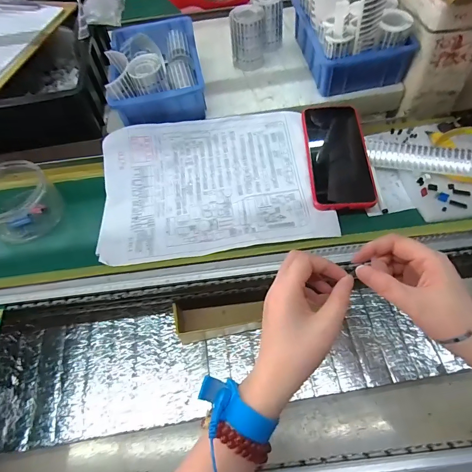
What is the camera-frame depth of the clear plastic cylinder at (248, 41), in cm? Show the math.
Opposite edges: (247, 3), (247, 70)
True size parallel to the image plane: about 10.7 cm
Size in the image = 70 - 3 = 67 px
Focal length: about 330 px
Depth = focal length * true size / size in the image = 330 * 10.7 / 67 = 52.7 cm
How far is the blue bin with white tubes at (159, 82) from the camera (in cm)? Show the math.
Opposite edges: (160, 20), (160, 123)
True size parallel to the image plane: about 15.5 cm
Size in the image = 123 - 20 = 103 px
Depth = focal length * true size / size in the image = 330 * 15.5 / 103 = 49.7 cm
